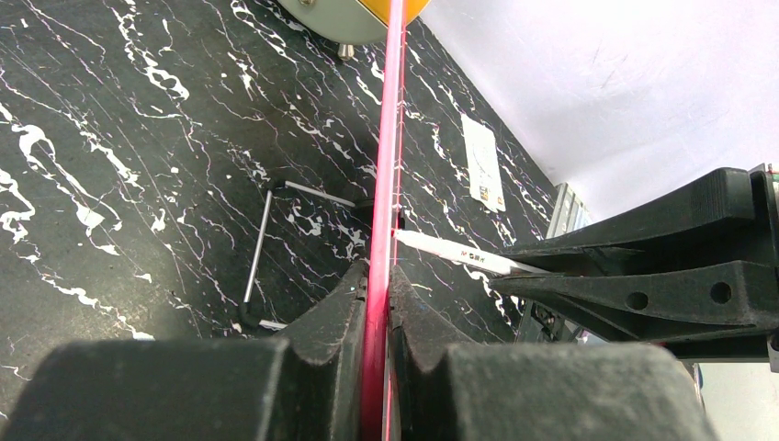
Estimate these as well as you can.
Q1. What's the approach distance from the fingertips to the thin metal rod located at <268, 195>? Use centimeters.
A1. 20.1 centimeters

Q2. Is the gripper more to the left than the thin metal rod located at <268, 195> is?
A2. no

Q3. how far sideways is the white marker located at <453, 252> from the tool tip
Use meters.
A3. 0.041 meters to the right

